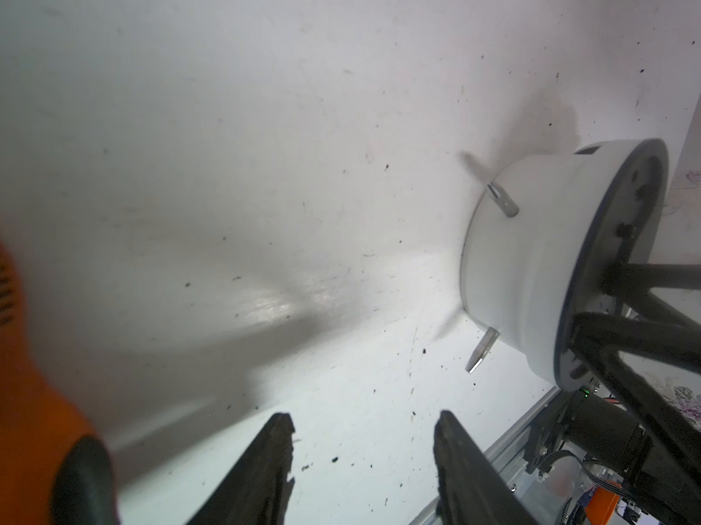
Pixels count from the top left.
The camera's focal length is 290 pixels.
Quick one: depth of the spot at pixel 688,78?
Approx. 327 mm.
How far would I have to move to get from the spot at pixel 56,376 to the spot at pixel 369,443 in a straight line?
Approx. 126 mm.
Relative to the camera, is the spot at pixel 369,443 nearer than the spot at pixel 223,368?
Nope.
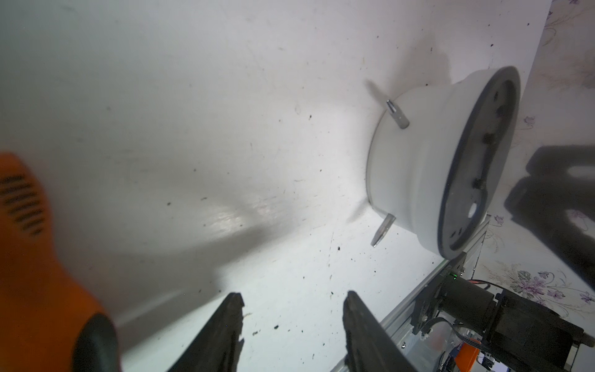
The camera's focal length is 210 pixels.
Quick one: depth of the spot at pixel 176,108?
Approx. 71 mm.
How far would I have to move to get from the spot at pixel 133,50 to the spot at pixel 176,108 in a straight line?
Approx. 18 mm.
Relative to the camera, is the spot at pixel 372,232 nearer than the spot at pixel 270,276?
Nope.
